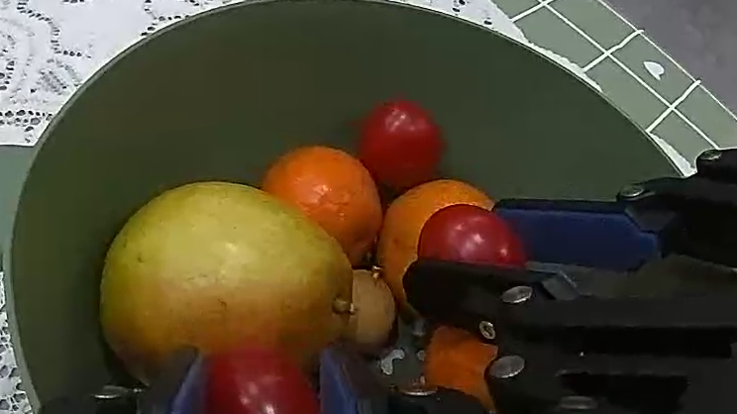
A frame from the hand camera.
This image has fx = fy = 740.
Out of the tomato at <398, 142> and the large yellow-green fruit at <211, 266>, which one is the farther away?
tomato
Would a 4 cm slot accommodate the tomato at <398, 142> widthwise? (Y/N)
Y
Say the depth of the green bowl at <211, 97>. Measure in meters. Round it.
0.22
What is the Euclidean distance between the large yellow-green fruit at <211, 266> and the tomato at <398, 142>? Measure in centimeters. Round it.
9
